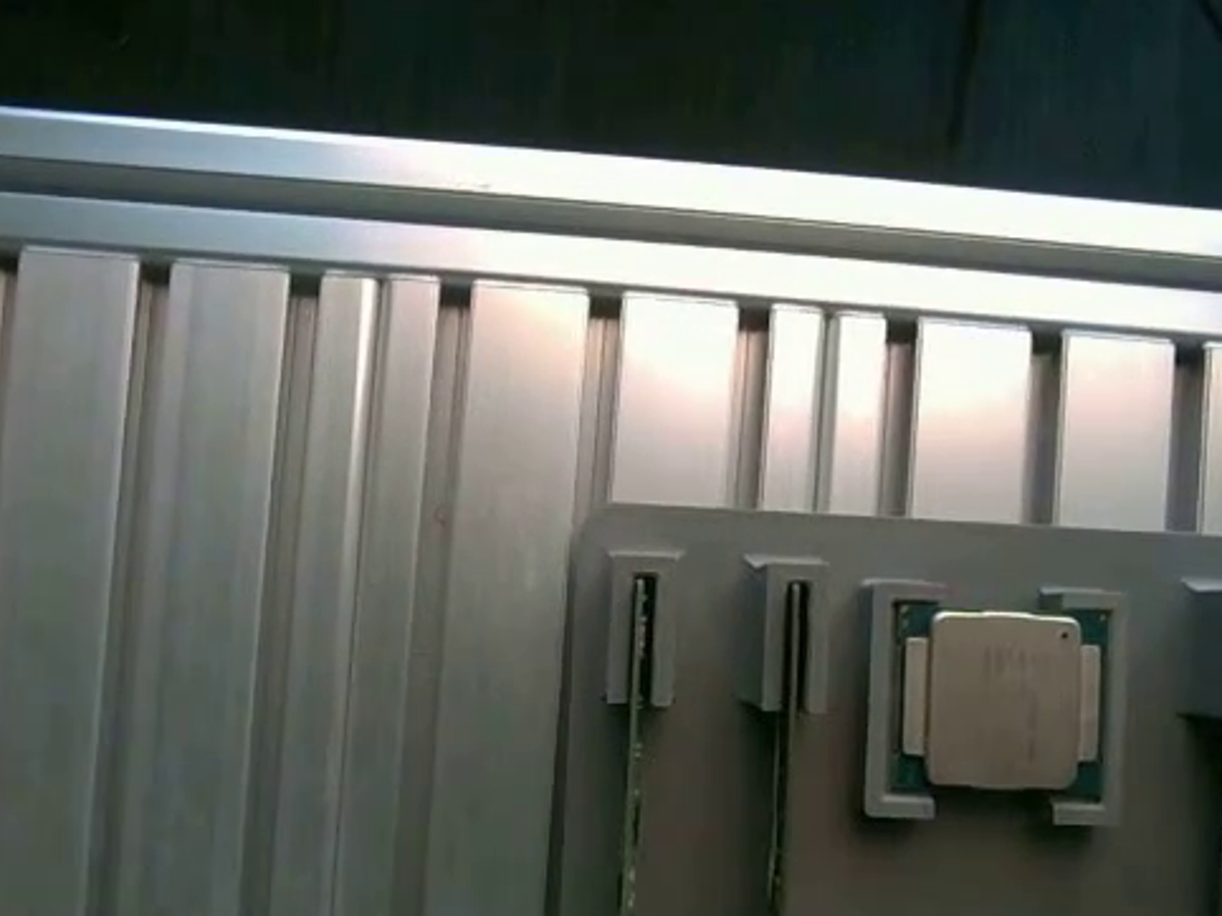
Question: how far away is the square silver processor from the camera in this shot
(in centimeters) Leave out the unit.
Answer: 24.3

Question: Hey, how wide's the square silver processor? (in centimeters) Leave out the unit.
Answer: 3.7

